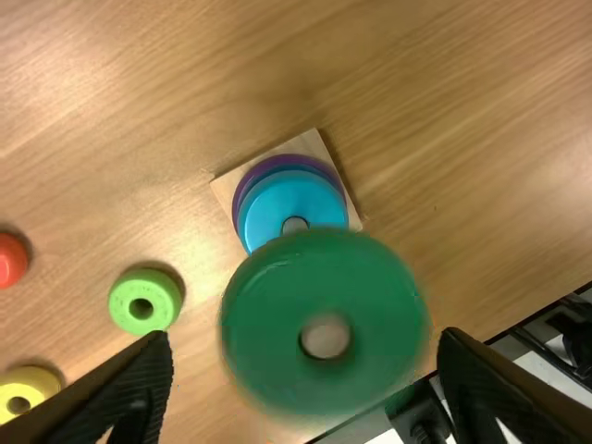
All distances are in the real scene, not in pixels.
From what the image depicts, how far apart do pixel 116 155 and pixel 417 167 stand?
22.5 centimetres

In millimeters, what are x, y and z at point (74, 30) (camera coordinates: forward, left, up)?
(234, 147, 124)

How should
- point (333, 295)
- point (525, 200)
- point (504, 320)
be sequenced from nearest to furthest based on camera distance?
1. point (333, 295)
2. point (525, 200)
3. point (504, 320)

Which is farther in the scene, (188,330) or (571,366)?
(571,366)

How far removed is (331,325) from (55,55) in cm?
25.9

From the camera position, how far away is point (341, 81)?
0.260 m

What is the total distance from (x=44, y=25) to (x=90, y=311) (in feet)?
0.674

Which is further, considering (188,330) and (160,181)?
(188,330)

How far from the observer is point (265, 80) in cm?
25.4

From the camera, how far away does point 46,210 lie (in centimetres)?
26.2

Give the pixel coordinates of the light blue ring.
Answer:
(278,204)

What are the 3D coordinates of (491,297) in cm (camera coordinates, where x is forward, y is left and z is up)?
(31.9, -17.1, -6.9)

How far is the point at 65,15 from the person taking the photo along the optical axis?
0.231 meters

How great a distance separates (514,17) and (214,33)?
0.709 ft

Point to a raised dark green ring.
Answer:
(324, 268)

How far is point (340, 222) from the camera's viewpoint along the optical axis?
0.668 feet

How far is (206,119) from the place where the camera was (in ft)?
0.843

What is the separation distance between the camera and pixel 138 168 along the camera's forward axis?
0.856ft

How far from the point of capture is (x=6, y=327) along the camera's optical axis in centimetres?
28.2
